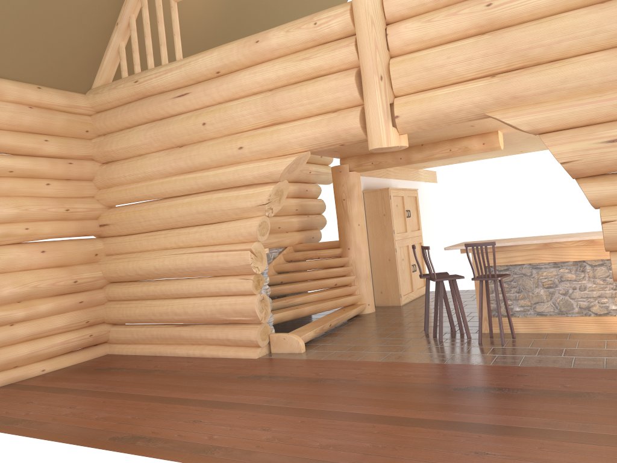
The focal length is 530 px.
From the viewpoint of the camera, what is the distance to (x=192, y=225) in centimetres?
826

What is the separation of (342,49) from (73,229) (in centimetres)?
519

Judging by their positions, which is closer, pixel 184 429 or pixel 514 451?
pixel 514 451

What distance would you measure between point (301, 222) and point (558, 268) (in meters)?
5.35

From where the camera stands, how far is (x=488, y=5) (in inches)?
229

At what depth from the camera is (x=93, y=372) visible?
7.71m

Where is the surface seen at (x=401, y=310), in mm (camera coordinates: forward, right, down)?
(10267, 1789, 1511)

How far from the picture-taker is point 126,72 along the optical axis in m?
8.83

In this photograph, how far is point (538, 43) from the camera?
5.53 metres

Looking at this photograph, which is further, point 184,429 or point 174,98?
point 174,98

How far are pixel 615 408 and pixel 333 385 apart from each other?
267 cm

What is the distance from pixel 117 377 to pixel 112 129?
161 inches

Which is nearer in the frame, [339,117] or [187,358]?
[339,117]

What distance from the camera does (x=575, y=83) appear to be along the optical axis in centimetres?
539

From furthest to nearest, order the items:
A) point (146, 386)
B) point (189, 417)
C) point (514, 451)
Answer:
point (146, 386) > point (189, 417) > point (514, 451)

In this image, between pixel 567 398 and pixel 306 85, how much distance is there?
4.63 meters

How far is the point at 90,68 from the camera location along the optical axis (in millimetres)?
8839

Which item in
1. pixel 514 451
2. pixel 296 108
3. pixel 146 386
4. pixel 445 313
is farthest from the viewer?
pixel 445 313

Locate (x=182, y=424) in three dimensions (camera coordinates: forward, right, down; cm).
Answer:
(508, -119, 183)

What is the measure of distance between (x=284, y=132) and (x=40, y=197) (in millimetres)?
4072

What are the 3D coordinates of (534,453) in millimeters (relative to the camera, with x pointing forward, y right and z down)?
(3711, 1567, 1538)

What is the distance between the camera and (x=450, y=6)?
6063 millimetres

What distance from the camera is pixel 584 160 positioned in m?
5.33
